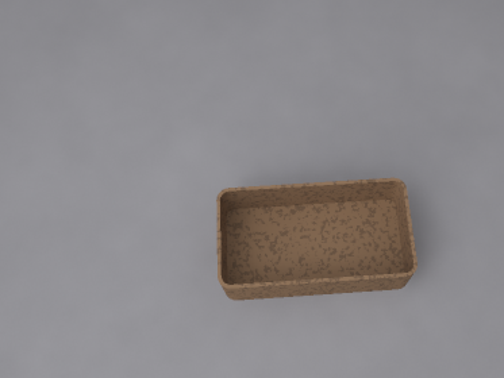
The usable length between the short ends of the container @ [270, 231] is 8.9 cm.
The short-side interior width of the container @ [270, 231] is 4.6 cm.
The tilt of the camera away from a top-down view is 23°.
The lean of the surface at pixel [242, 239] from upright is 90°.
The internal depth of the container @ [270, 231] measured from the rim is 2.6 cm.
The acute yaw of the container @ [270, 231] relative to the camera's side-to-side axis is 2°.
